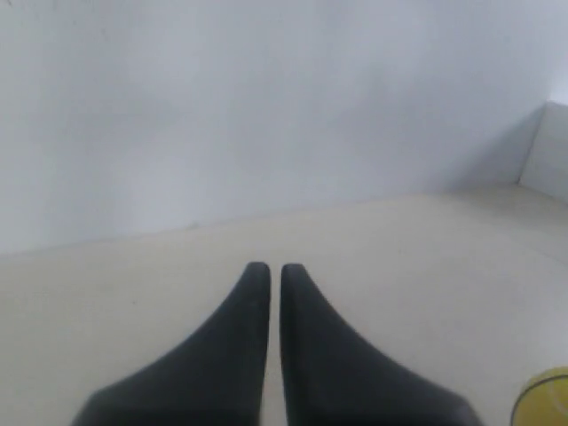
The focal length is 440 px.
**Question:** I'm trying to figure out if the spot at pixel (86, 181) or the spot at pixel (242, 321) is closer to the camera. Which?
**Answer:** Closer: the spot at pixel (242, 321)

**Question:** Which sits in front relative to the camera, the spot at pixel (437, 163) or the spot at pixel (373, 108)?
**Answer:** I'd say the spot at pixel (373, 108).

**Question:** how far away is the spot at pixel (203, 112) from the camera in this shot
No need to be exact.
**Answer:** Around 59 cm.

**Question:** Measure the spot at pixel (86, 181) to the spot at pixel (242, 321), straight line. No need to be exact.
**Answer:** Looks like 52 cm.

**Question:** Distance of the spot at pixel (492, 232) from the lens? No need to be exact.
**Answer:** Estimated at 82 cm.

